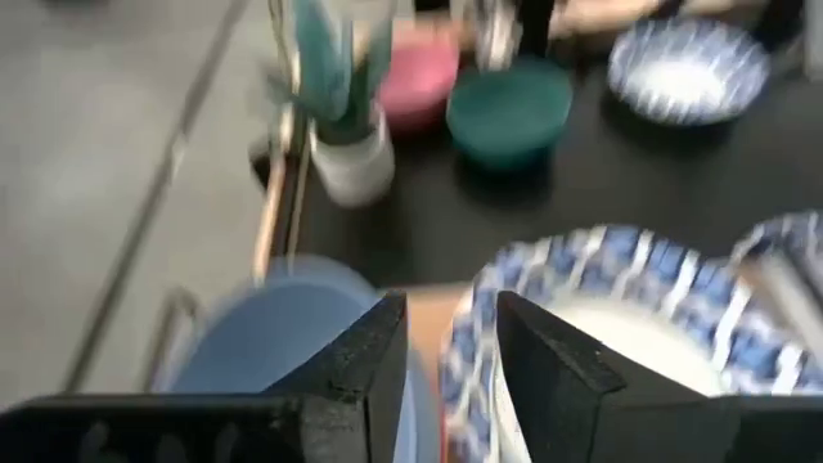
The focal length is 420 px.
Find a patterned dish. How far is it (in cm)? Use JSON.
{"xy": [687, 63], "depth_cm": 59.5}
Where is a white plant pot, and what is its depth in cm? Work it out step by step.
Position in the image: (355, 166)
Endpoints: (316, 169), (392, 153)
Size in the image = sqrt((392 - 316)^2 + (169 - 153)^2) = 78 px
Actual size: about 9.8 cm
Distance from the camera = focal length * actual size / size in the image = 420 * 9.8 / 78 = 52.8 cm
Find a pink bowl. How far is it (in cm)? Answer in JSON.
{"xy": [418, 82], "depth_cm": 62.2}
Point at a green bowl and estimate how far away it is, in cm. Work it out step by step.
Position in the image: (507, 113)
Endpoints: (450, 131), (570, 102)
Size in the image = sqrt((570 - 450)^2 + (131 - 102)^2) = 123 px
Actual size: about 15.0 cm
Distance from the camera = focal length * actual size / size in the image = 420 * 15.0 / 123 = 51.2 cm
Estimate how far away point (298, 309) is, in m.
0.200
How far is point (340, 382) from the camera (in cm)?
6.0
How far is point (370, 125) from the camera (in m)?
0.516
